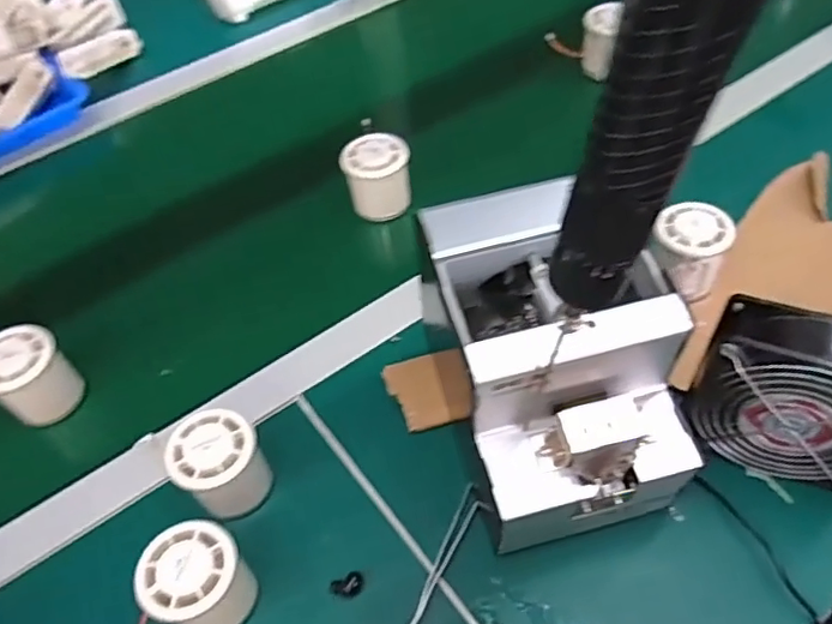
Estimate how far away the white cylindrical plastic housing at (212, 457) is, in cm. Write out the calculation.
Edge pixels: (179, 422), (261, 504)
True size ≈ 8.0 cm
Size in pixels = √((261 - 179)² + (504 - 422)²) = 116 px
Focal length ≈ 680 px
Depth = focal length × true size / size in pixels = 680 × 8.0 / 116 = 46.9 cm
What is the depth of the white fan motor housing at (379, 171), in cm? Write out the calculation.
Edge pixels: (374, 132), (374, 223)
True size ≈ 8.6 cm
Size in pixels = 223 - 132 = 91 px
Depth = focal length × true size / size in pixels = 680 × 8.6 / 91 = 64.3 cm
